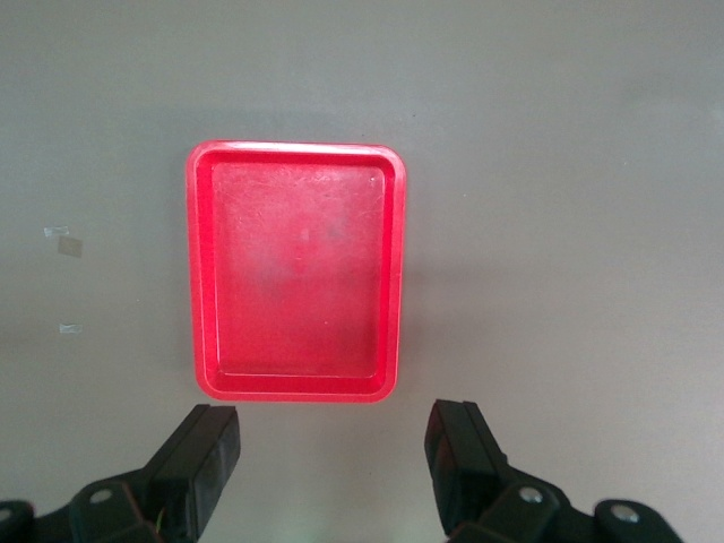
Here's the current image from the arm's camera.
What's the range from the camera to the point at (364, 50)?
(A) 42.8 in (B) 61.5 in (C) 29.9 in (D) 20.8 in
D
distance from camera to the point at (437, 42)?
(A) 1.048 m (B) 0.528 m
B
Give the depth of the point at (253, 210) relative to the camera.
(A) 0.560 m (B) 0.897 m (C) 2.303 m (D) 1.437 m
A
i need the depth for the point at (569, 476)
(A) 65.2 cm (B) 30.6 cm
A
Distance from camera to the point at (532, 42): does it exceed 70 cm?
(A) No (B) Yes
A
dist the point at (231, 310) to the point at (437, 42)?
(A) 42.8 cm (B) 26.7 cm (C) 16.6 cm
A
